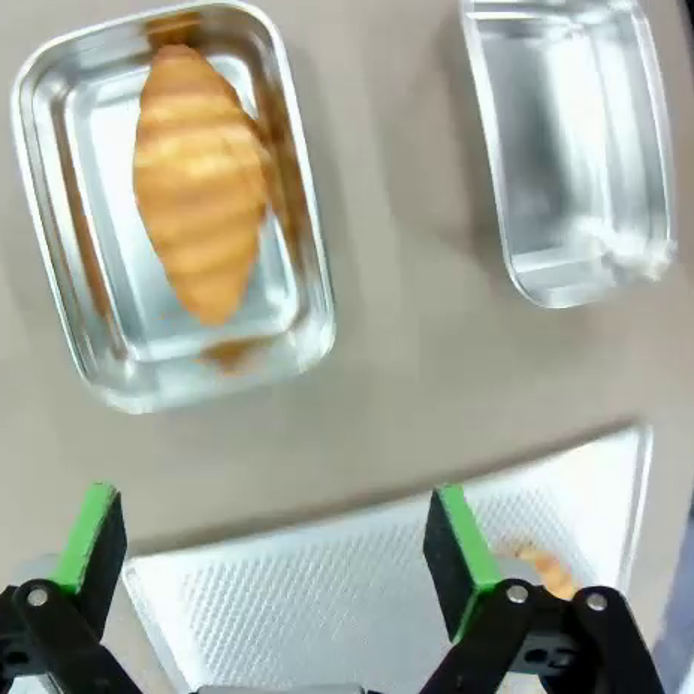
**Question:** What distance is the croissant @ (201,156) from the camera at?
(A) 11.3 cm (B) 50.4 cm (C) 23.9 cm (D) 5.3 cm
**Answer:** (C) 23.9 cm

**Question:** What gripper opening do I need for the croissant @ (201,156)?
(A) 52.0 cm (B) 25.9 cm (C) 12.9 cm (D) 6.4 cm
**Answer:** (D) 6.4 cm

**Question:** How much distance separates the camera from the tray @ (144,353)?
(A) 6.6 cm (B) 63.2 cm (C) 29.8 cm (D) 14.0 cm
**Answer:** (C) 29.8 cm

